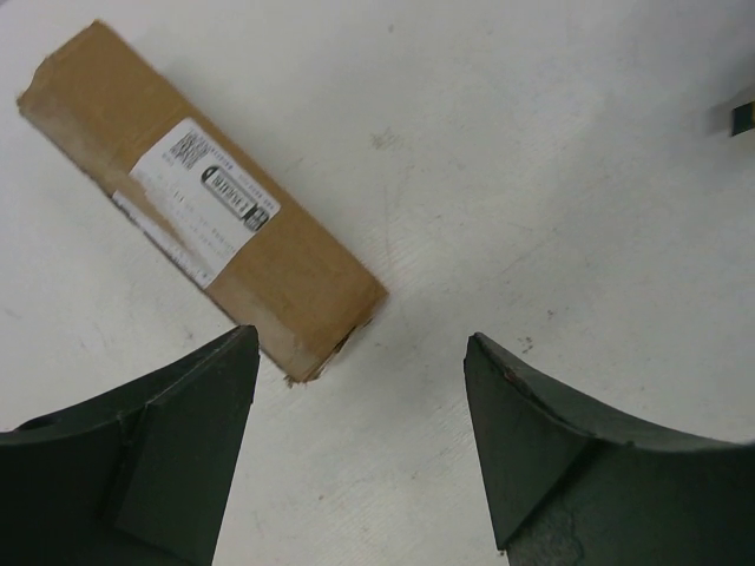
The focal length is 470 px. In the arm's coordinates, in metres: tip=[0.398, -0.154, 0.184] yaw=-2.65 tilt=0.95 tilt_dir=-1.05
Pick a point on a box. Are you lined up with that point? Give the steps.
Box: at (186, 185)
Spot straight below the gripper: (383, 329)
Gap right in the picture ≈ -0.104 m
Gap up in the picture ≈ 0.079 m
Picture right, in the arm's axes = (cos(yaw), sin(yaw)) = (cos(-2.65), sin(-2.65)) = (-0.882, -0.472)
Picture up, in the arm's axes = (-sin(yaw), cos(yaw)) = (0.472, -0.882)
Move = gap right · picture right + gap up · picture up = -0.104 · (-0.882, -0.472) + 0.079 · (0.472, -0.882) = (0.129, -0.021) m
Target = tip + move = (0.398, -0.154) + (0.129, -0.021) = (0.527, -0.175) m
Distance to move = √(0.129² + (-0.021)²) = 0.131 m
Lined up (within 0.02 m)? 0.131 ≥ 0.02, so no
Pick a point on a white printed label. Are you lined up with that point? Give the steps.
White printed label: at (216, 206)
Spot straight below the gripper: (383, 329)
Gap right in the picture ≈ -0.087 m
Gap up in the picture ≈ 0.067 m
Picture right, in the arm's axes = (cos(yaw), sin(yaw)) = (cos(-2.65), sin(-2.65)) = (-0.882, -0.472)
Picture up, in the arm's axes = (-sin(yaw), cos(yaw)) = (0.472, -0.882)
Move = gap right · picture right + gap up · picture up = -0.087 · (-0.882, -0.472) + 0.067 · (0.472, -0.882) = (0.108, -0.018) m
Target = tip + move = (0.398, -0.154) + (0.108, -0.018) = (0.506, -0.172) m
Distance to move = √(0.108² + (-0.018)²) = 0.109 m
Lined up (within 0.02 m)? 0.109 ≥ 0.02, so no
